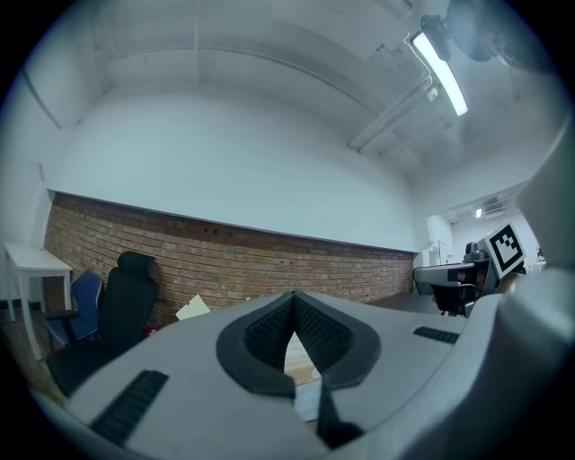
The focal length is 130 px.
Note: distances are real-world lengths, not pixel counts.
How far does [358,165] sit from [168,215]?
2149 mm

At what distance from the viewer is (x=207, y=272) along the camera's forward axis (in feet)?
2.910

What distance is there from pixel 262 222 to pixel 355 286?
1.215 meters

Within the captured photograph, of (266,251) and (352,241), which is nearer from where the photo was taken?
(266,251)

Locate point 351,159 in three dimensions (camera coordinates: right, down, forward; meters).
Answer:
(0.825, -0.892, 1.580)

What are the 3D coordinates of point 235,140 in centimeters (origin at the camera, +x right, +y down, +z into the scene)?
(-45.9, -75.8, 102.3)

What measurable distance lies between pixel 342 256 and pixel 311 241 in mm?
414

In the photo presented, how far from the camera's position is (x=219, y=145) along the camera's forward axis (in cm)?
95.8

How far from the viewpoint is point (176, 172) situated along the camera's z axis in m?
0.798

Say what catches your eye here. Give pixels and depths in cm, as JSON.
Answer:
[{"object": "lid", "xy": [192, 307], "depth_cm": 51.5}]

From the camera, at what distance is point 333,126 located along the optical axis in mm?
1611

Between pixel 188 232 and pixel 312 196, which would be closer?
pixel 188 232

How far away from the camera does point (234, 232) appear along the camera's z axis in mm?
1026

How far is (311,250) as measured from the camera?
1240mm

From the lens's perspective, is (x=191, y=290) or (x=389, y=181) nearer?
(x=191, y=290)

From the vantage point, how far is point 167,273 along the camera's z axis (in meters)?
0.771

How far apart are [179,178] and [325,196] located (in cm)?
124.0

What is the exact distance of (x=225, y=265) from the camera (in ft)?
3.106
